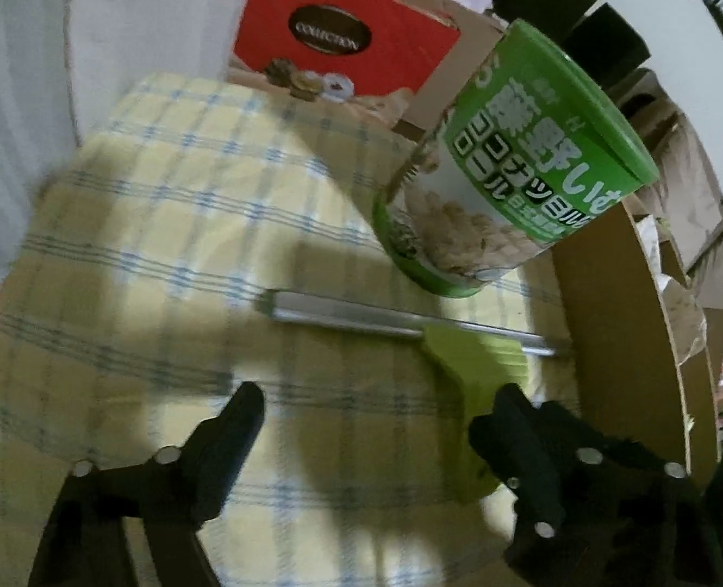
**Which is at less depth: the spot at [320, 503] or the spot at [456, 18]?**
The spot at [320, 503], by the look of it.

**camera to the spot at [510, 333] distance pls**
I'd say 215 mm.

**Measure the spot at [510, 333] to the spot at [433, 88], straight line.**
I get 497 mm.

**Check which of the spot at [433, 88] and the spot at [304, 355] is farther from the camera.**
The spot at [433, 88] is further away.

**Give me the depth of the spot at [259, 549].**
Roughly 108 mm.

**In this picture, how far from the camera is the spot at [243, 366]?**
Close to 142 mm.

**What is the direct line distance between the spot at [304, 355] and the spot at [320, 503]?**
70 mm

